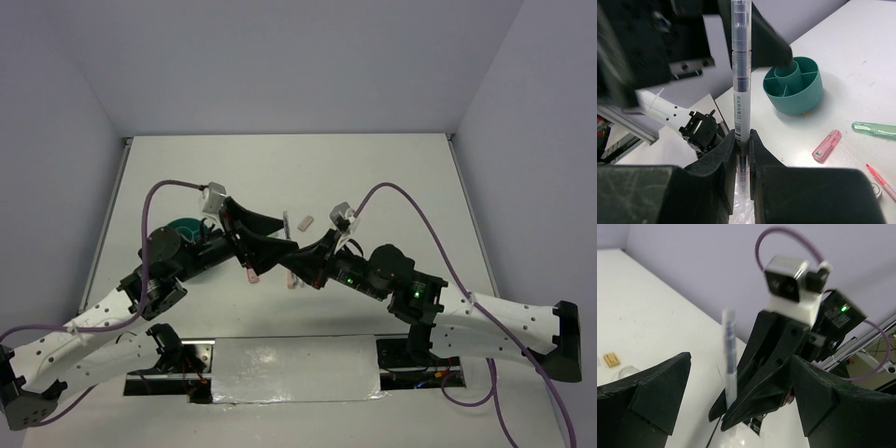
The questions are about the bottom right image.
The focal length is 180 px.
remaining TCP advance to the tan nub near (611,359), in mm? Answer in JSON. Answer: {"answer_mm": 147}
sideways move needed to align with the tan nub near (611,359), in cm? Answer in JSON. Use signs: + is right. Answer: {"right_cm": -31.5}
